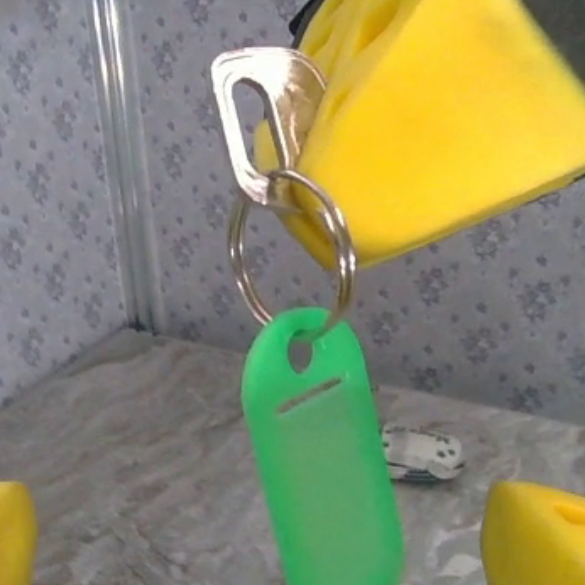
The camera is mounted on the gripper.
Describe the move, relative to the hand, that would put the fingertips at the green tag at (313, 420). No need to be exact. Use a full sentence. In gripper coordinates, the offset from the fingertips to the green tag is 8 millimetres to the right, 9 millimetres up and 11 millimetres forward.
